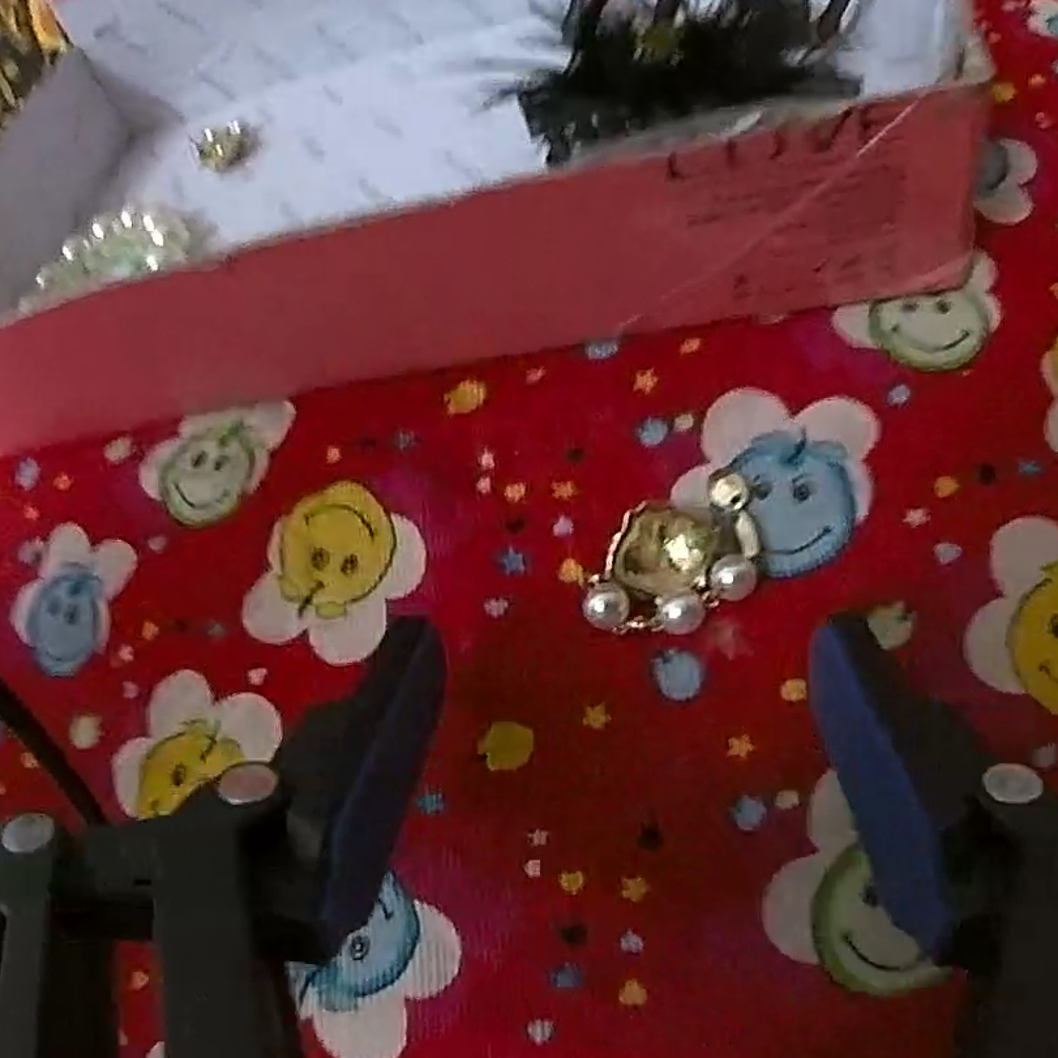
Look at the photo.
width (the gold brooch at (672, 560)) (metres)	0.032
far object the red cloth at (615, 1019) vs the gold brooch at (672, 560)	gold brooch
